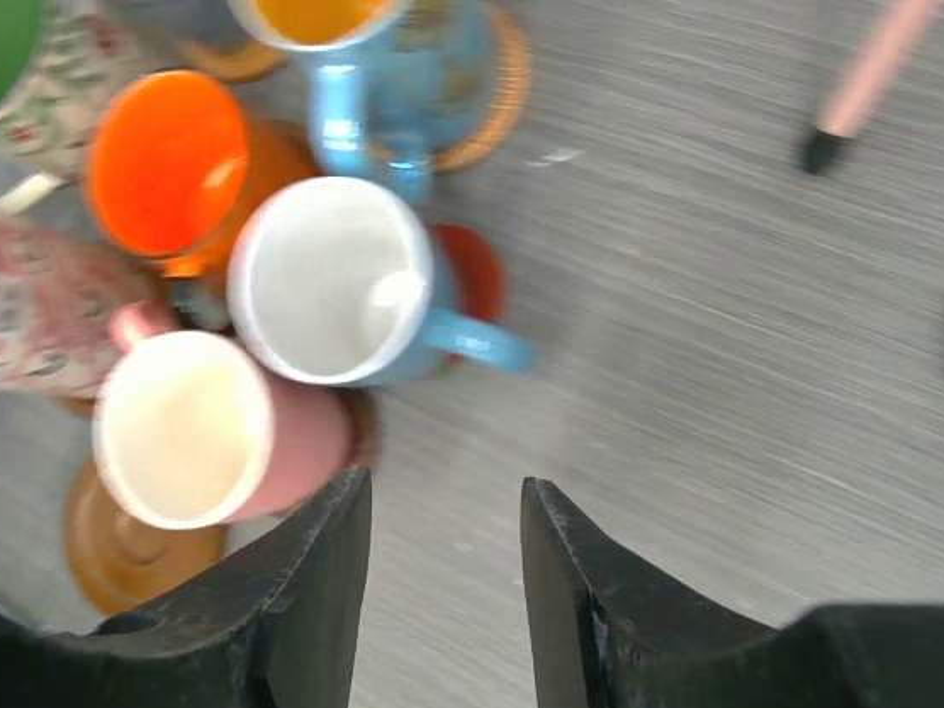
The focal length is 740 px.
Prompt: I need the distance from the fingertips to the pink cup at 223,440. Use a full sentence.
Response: The gap between the jaw tips and the pink cup at 223,440 is about 0.198 m.

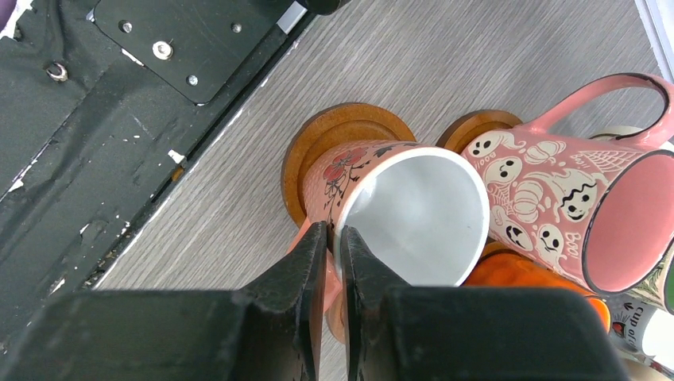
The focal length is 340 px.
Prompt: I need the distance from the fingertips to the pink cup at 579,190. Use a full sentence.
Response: The gap between the jaw tips and the pink cup at 579,190 is about 0.138 m.

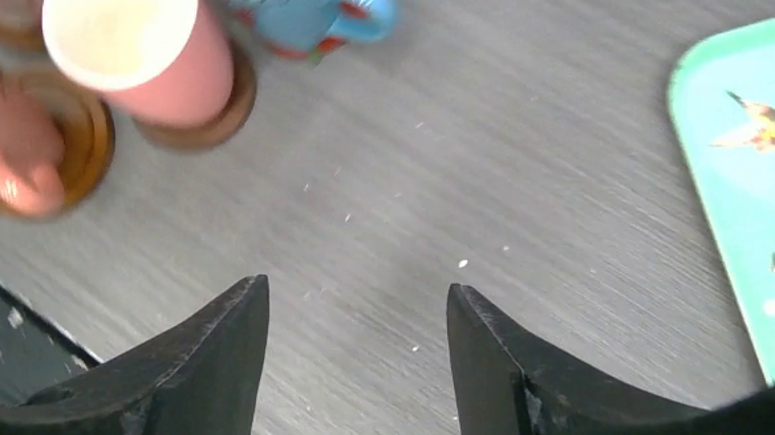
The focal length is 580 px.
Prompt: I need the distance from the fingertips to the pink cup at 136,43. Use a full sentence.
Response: The gap between the jaw tips and the pink cup at 136,43 is about 0.235 m.

